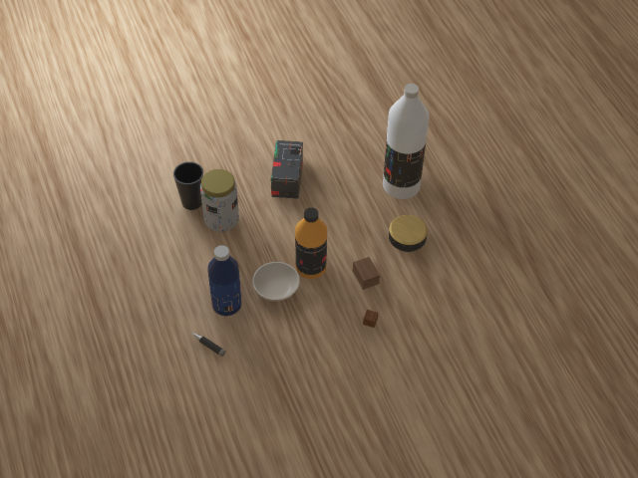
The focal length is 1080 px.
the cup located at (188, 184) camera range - 2.39 m
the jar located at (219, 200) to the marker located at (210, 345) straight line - 0.32 m
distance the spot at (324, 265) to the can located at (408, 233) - 0.20 m
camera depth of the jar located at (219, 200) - 2.34 m
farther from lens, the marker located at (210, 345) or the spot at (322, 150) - The spot at (322, 150)
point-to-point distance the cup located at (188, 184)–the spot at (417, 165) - 0.51 m
